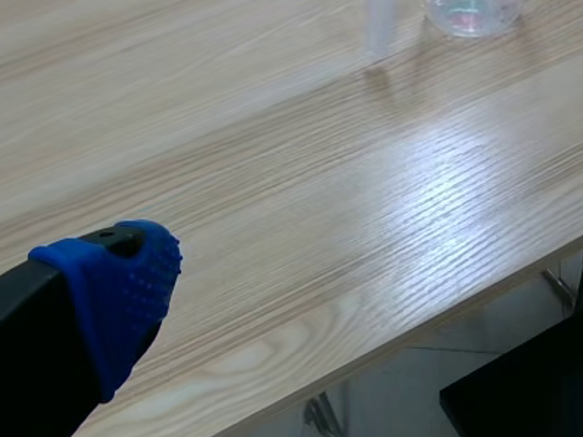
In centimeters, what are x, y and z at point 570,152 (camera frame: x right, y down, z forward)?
(17.1, -4.1, 33.8)

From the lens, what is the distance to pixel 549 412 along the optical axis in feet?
1.510

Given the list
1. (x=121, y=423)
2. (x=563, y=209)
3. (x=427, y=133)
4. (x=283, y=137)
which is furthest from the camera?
(x=283, y=137)

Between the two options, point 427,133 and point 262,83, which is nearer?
point 427,133

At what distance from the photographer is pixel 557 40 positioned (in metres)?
0.402

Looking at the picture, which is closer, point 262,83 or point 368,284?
point 368,284

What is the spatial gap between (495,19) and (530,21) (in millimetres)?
37

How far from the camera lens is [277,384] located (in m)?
0.288

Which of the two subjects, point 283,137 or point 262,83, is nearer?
point 283,137

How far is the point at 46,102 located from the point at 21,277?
426 millimetres

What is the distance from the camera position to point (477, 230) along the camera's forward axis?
31.8 cm

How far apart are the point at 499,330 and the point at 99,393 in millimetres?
1042

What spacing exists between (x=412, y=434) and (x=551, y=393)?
53.5cm

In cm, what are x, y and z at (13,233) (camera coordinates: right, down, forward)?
(-17.5, 0.9, 39.0)

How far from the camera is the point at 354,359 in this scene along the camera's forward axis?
0.288 meters

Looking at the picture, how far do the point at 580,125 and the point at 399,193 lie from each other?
0.415 feet

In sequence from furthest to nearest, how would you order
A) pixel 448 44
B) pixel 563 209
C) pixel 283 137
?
pixel 448 44 → pixel 283 137 → pixel 563 209

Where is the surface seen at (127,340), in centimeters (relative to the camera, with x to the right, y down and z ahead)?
(-2.7, 2.0, 9.8)

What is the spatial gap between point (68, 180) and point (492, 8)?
318 mm

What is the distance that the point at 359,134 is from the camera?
1.254 ft

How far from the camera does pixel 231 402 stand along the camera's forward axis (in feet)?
0.944

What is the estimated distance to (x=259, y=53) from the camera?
458mm

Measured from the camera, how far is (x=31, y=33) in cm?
54.0
